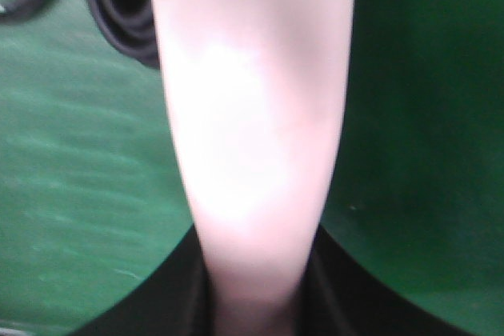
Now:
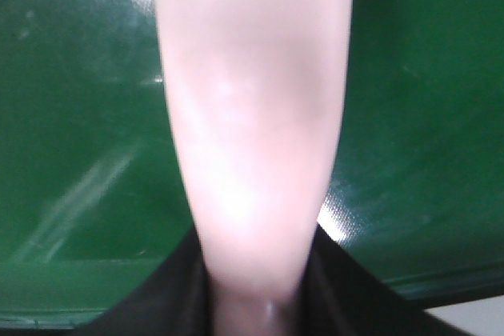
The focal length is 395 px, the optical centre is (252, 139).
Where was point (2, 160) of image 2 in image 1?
[368, 229]
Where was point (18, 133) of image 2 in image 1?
[391, 207]
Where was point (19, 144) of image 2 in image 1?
[389, 216]
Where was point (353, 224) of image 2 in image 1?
out of view
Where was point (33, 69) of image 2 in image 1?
[426, 157]
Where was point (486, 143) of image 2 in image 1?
out of view
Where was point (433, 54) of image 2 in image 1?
out of view
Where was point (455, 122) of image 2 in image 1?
out of view
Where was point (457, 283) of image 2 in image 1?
out of view
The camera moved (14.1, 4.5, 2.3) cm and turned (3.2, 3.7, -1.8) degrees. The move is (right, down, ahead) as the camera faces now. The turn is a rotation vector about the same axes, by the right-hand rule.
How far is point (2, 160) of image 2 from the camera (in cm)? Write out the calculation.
Same point in image 1: (368, 229)
Lens distortion: small
Corrected for the turn = (368, 229) rotated by (-3.2, -3.7, 1.8) degrees = (339, 254)
Parallax in x = 339 − 2 = 337 px
Pixels from centre = 339 − 252 = 87 px
Depth = (focal length × move right − pixels from centre × move ahead) / parallax = (395 × 14.1 − 87 × 2.3) / 337 = (5569.5 − 200.1) / 337 = 5369.4 / 337 = 15.9 cm
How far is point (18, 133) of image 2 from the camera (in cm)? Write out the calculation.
Same point in image 1: (391, 207)
Lens distortion: small
Corrected for the turn = (391, 207) rotated by (-3.2, -3.7, 1.8) degrees = (362, 232)
Parallax in x = 362 − 18 = 344 px
Pixels from centre = 362 − 252 = 110 px
Depth = (focal length × move right − pixels from centre × move ahead) / parallax = (395 × 14.1 − 110 × 2.3) / 344 = (5569.5 − 253) / 344 = 5316.5 / 344 = 15.5 cm
